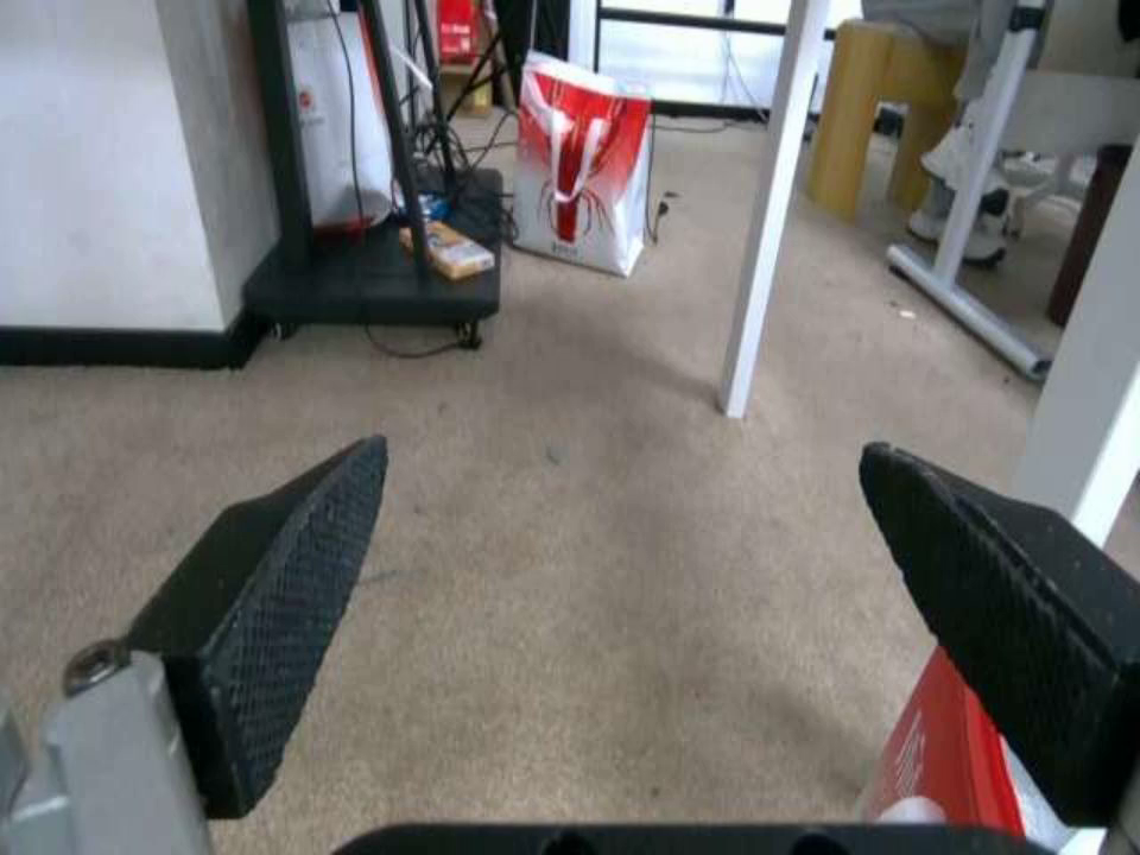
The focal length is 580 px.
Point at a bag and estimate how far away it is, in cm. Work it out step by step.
Pixel: (583, 140)
Edges: (517, 159), (648, 167)
Size in the image = sqrt((648 - 517)**2 + (167 - 159)**2) = 131 px
Real size ~ 29.0 cm
Distance from the camera = focal length * real size / size in the image = 580 * 29.0 / 131 = 128.4 cm
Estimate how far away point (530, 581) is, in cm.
64.8
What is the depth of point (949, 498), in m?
0.095
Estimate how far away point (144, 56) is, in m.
0.726
